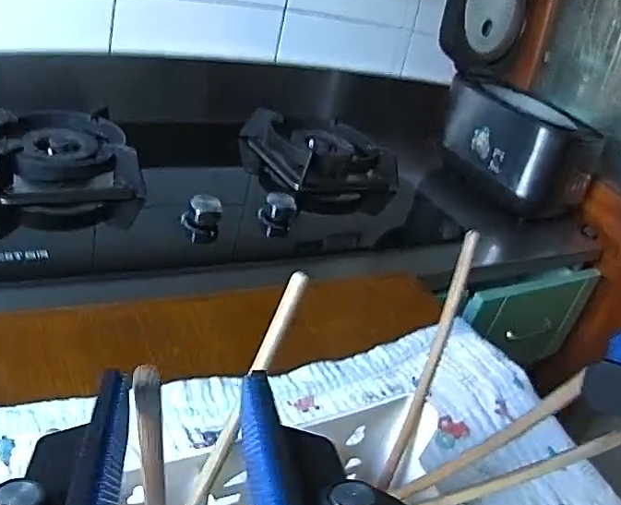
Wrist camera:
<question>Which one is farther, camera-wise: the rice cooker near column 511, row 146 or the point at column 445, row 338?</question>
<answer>the rice cooker near column 511, row 146</answer>
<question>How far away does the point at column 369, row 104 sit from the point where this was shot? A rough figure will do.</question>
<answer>about 123 centimeters</answer>
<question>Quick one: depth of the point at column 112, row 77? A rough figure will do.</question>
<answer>about 91 centimeters</answer>
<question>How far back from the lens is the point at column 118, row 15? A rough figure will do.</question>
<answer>about 88 centimeters</answer>
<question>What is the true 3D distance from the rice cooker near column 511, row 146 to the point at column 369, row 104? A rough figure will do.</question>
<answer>about 36 centimeters</answer>
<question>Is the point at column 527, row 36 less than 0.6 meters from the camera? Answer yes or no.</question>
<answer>no</answer>
